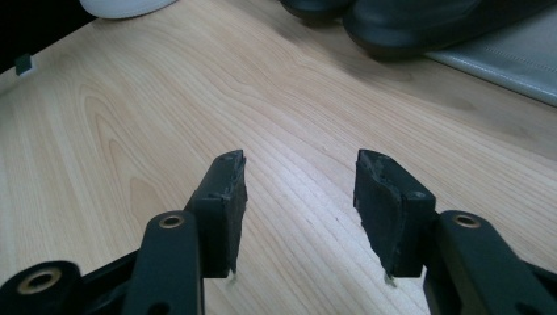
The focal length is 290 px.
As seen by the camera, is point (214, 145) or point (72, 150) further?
point (72, 150)

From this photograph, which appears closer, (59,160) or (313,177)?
(313,177)

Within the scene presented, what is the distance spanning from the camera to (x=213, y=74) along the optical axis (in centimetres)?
28.9

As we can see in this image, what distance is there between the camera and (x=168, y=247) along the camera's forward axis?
2.40 inches

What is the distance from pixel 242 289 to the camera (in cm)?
17.0

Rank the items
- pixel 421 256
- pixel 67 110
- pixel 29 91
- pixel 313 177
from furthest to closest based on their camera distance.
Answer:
pixel 29 91 > pixel 67 110 > pixel 313 177 > pixel 421 256

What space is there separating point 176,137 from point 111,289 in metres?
0.20

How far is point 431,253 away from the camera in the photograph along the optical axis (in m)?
0.07

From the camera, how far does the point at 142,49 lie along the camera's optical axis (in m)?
0.35

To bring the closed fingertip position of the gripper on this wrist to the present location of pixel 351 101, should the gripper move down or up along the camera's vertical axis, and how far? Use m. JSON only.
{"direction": "up", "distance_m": 0.051}

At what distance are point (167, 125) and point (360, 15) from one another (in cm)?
19.0

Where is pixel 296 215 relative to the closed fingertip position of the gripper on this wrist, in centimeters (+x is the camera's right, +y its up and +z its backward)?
(0.3, -3.2, -7.6)

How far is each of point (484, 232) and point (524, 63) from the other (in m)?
0.21

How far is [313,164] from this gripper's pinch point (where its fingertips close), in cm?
9.6

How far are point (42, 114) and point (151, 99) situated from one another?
138 mm

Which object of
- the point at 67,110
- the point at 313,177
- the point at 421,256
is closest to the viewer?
the point at 421,256

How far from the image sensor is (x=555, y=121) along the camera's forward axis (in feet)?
0.61

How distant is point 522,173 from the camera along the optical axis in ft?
0.56

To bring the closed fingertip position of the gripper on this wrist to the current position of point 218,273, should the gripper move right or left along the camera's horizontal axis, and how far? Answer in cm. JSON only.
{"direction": "left", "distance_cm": 2.5}

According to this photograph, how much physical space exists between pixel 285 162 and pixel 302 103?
59mm

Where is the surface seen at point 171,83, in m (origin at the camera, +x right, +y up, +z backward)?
(-0.111, 0.077, -0.296)

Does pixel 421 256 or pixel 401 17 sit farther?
pixel 401 17

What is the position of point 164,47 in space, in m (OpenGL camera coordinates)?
(-0.133, 0.129, -0.336)

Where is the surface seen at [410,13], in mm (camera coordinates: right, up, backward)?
(101, 109, -215)

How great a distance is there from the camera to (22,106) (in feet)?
1.10

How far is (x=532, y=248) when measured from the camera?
0.491ft

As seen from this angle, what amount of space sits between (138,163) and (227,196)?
201 millimetres
